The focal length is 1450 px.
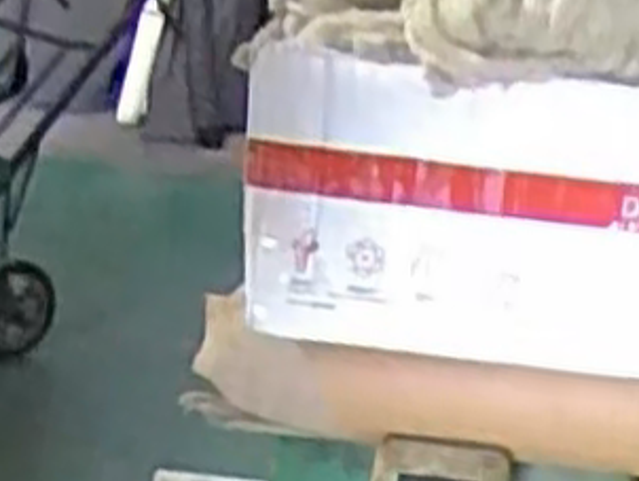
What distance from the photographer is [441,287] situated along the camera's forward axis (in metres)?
0.41

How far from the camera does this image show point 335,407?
1.495ft

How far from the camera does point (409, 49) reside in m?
0.38

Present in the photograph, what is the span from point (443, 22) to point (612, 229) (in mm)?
77

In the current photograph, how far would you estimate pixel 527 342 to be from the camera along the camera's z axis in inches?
16.41

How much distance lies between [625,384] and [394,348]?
0.226ft

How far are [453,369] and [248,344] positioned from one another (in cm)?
6.8

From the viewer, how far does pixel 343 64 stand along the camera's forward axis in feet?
1.31

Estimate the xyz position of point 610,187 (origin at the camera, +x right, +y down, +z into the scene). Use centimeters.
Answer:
(8.0, -1.5, 39.5)

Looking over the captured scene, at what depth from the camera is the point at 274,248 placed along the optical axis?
0.42 metres

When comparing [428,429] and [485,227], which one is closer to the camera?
[485,227]

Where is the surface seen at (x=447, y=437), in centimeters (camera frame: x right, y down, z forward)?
(4.0, 6.2, 44.9)

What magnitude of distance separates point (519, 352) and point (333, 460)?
9.9 centimetres

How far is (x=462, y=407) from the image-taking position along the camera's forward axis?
44.1 cm

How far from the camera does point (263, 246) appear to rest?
1.374 ft

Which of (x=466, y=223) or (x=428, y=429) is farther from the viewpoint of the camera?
(x=428, y=429)

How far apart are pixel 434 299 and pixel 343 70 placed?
70 millimetres

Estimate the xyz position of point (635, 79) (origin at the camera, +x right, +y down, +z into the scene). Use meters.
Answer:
(0.086, -0.044, 0.393)

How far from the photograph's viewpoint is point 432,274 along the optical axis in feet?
1.36

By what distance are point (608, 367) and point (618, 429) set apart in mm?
30
